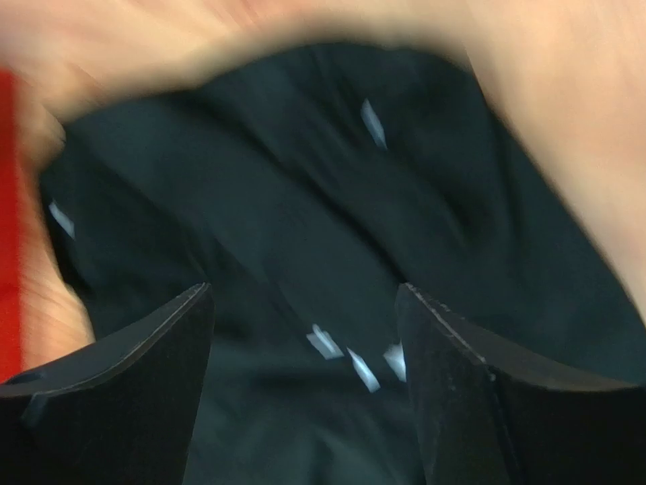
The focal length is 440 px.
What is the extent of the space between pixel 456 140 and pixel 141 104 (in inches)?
9.11

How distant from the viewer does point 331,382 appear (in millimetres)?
315

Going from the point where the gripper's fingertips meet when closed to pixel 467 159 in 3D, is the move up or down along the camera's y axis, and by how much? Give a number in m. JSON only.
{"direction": "up", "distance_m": 0.064}

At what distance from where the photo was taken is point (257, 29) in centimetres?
28.1

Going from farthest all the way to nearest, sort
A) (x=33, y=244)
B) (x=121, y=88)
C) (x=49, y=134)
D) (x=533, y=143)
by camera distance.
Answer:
1. (x=33, y=244)
2. (x=49, y=134)
3. (x=121, y=88)
4. (x=533, y=143)

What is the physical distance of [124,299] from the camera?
367 millimetres

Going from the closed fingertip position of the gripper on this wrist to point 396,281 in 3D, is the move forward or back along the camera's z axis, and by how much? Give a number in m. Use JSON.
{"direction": "forward", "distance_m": 0.130}

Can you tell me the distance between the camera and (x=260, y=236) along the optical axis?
0.31m

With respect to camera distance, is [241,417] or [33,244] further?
[33,244]

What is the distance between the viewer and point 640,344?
24.0 cm

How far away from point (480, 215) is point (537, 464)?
0.21 meters

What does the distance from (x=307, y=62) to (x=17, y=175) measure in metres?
0.30

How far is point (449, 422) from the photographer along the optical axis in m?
0.09

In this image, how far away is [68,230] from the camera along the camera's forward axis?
0.37 m

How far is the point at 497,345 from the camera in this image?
89 mm

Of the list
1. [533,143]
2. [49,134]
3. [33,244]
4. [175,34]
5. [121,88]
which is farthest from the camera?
[33,244]

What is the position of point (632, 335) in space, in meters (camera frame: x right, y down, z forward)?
(0.168, 0.051, 0.240)

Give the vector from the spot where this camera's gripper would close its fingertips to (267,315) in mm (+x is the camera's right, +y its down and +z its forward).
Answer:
(-35, 38, 172)

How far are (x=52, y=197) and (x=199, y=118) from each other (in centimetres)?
17.1

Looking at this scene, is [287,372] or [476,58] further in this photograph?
[287,372]

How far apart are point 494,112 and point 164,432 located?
22.7 cm

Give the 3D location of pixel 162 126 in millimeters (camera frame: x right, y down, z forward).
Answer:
(-121, -87, 320)

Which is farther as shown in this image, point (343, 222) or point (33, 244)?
point (33, 244)

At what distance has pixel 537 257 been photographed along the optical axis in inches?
9.80

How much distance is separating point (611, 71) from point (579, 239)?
0.09 metres

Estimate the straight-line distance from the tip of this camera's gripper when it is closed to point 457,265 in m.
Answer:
0.15

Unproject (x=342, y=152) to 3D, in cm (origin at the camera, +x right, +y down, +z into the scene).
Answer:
(1.2, -5.7, 27.7)
